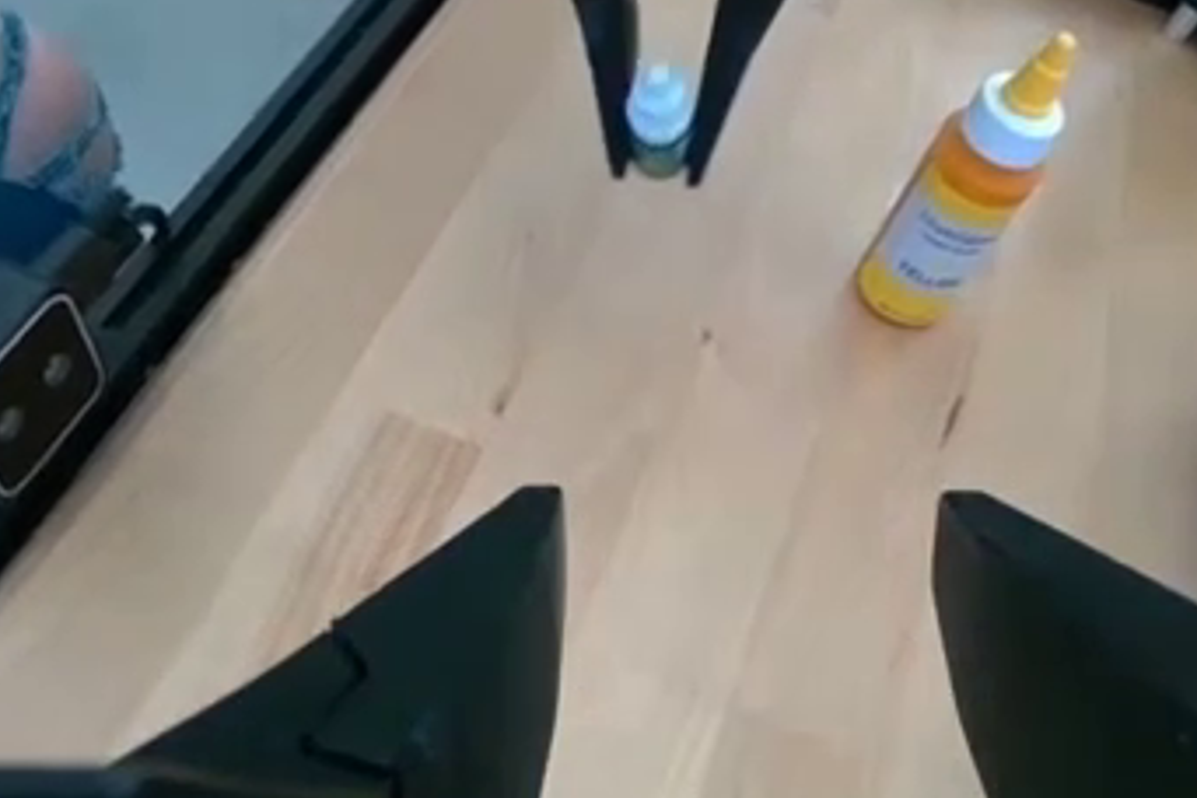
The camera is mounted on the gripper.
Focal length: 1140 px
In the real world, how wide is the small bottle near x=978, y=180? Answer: About 31mm.
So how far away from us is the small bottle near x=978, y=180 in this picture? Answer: About 346mm.
